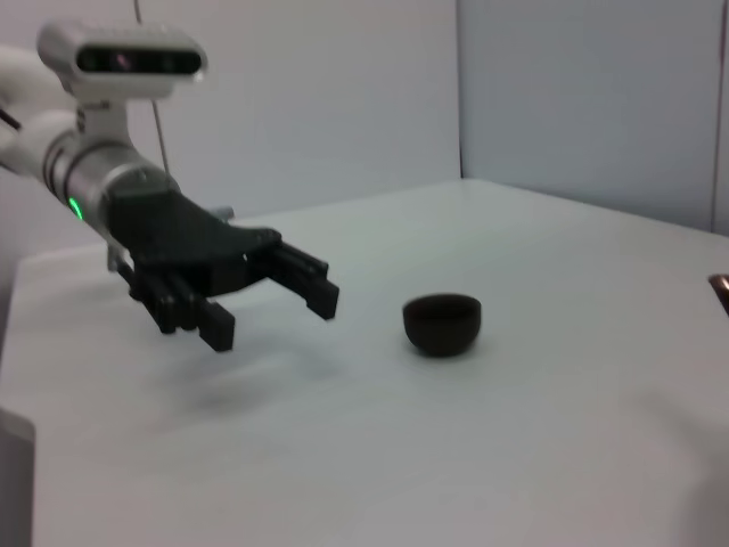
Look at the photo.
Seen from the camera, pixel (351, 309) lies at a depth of 53.0 cm.
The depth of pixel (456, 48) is 91.4 cm.
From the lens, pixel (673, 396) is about 37.3 cm away.
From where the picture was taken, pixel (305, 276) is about 41.2 cm away.
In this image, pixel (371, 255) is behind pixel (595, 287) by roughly 12.6 cm.
